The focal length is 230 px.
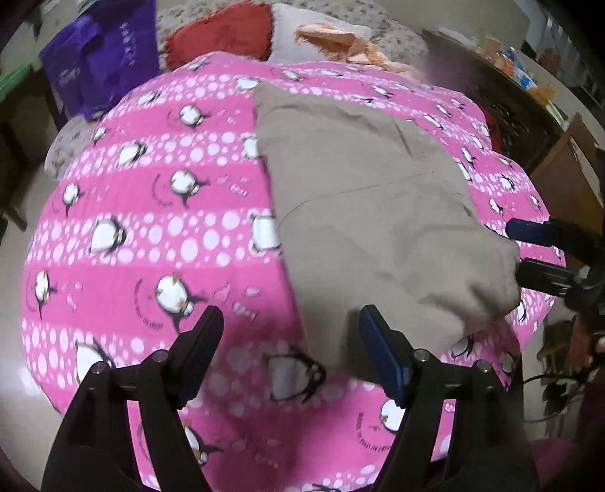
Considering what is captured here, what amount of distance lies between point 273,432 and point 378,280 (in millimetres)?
136

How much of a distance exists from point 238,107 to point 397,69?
2.196 feet

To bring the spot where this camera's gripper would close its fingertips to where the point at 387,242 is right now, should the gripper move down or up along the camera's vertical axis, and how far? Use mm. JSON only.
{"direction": "up", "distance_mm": 39}

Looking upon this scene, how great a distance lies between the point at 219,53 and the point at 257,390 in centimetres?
51.6

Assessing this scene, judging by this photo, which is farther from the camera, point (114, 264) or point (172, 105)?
point (172, 105)

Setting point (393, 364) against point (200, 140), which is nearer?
point (393, 364)

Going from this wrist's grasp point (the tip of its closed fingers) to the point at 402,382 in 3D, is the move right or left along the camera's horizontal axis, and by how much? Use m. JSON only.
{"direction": "right", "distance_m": 0.037}

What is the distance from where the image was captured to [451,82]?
718 millimetres

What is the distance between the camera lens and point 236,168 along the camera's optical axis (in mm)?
227

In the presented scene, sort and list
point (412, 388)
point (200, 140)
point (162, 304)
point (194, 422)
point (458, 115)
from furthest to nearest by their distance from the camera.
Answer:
point (458, 115)
point (200, 140)
point (162, 304)
point (194, 422)
point (412, 388)

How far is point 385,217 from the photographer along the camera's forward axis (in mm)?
172

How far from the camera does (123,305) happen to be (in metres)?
0.160

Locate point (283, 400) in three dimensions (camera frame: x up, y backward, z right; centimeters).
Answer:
(-11.3, -14.7, -0.6)

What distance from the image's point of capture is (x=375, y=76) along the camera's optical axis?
405 millimetres

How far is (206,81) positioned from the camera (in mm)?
279

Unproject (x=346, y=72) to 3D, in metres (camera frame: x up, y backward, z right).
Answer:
(0.380, -0.389, 0.118)

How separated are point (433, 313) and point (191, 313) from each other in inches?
7.04

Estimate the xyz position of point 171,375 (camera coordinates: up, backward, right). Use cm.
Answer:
(-4.3, -6.2, -4.0)

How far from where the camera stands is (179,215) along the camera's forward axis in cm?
20.4

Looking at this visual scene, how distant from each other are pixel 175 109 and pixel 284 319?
325 millimetres

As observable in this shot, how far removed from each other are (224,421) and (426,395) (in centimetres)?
14.9

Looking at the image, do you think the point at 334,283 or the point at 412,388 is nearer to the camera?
the point at 412,388

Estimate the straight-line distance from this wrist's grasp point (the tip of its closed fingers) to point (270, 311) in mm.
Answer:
50

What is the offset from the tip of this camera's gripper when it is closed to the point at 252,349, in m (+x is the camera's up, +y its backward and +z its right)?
(-0.042, -0.031, -0.029)

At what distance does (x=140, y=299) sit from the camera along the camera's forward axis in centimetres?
16.6

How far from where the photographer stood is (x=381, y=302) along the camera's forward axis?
13.6 centimetres

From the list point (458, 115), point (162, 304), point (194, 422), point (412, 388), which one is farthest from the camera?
point (458, 115)
